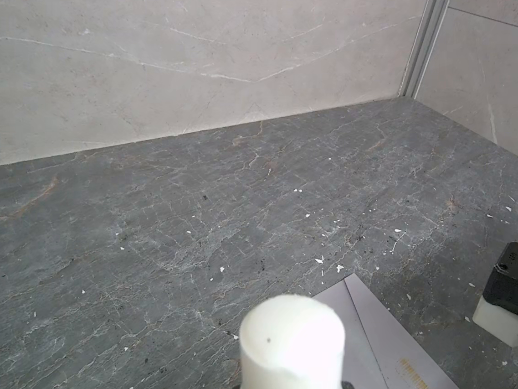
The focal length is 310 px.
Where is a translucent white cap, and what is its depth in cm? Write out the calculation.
Position in the image: (288, 381)
Edge pixels: (241, 366), (341, 366)
Apparent size = 341 − 241 = 100 px
Actual size ≈ 2.0 cm
Depth = focal length × actual size ÷ apparent size = 310 × 2.0 ÷ 100 = 6.2 cm
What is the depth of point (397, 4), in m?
0.654
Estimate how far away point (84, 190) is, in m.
0.400
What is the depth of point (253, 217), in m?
0.399
